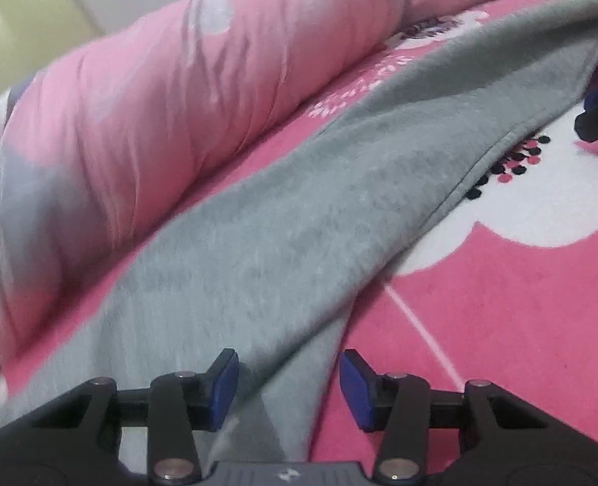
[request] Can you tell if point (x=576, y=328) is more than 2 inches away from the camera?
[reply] yes
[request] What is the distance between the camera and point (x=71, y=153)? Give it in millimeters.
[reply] 326 millimeters
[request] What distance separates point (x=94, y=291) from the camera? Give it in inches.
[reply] 13.5 inches
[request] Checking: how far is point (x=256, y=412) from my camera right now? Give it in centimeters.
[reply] 13.9 centimeters
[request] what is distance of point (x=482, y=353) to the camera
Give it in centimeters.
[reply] 12.6 centimeters
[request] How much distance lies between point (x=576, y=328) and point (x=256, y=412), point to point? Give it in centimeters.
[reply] 12.7 centimeters
